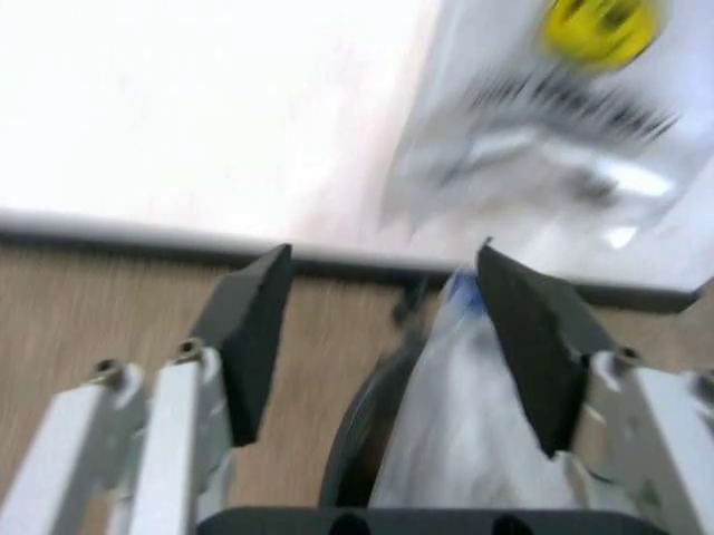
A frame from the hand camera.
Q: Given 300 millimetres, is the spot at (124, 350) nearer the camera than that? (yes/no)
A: no
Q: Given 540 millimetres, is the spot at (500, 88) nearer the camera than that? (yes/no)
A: yes
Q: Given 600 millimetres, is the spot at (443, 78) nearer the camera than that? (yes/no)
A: yes
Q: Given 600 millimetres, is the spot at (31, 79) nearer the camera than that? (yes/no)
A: yes
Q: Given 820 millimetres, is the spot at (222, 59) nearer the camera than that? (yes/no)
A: yes
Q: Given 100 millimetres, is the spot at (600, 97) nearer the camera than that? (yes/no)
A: no
